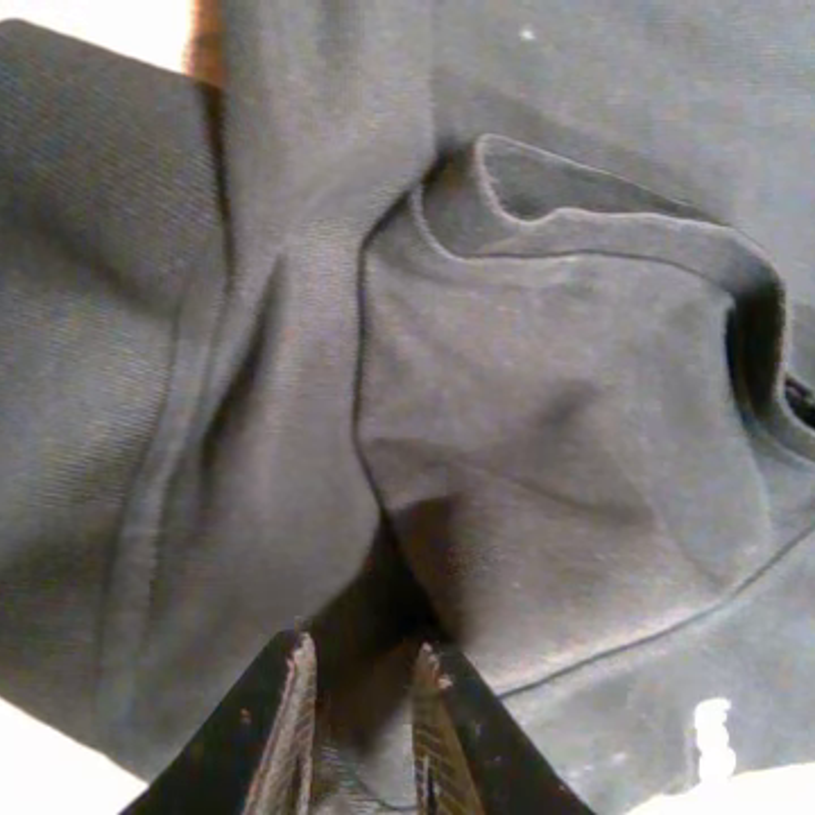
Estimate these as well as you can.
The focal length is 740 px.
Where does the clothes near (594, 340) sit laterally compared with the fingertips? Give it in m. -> Right by 0.056 m.
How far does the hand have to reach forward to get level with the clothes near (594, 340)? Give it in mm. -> 100 mm.
